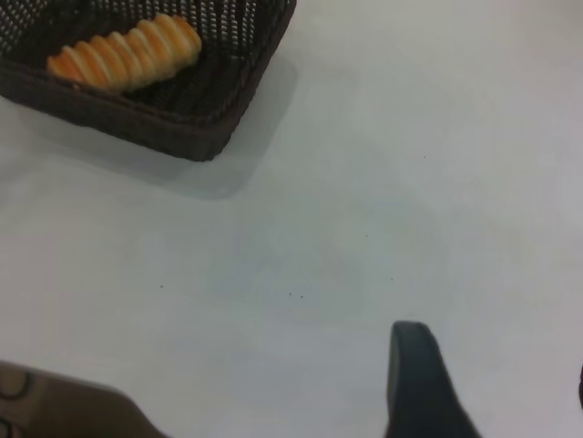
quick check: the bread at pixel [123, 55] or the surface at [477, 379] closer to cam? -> The surface at [477, 379] is the nearer one.
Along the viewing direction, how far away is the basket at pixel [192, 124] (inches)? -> Somewhere near 18.0 in.
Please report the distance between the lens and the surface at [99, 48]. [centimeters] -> 51.9 cm from the camera.
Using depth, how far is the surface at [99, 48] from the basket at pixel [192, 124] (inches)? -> About 5.5 in apart.
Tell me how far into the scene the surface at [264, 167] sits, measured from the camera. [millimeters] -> 529 mm from the camera.
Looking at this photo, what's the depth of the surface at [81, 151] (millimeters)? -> Its depth is about 533 mm.
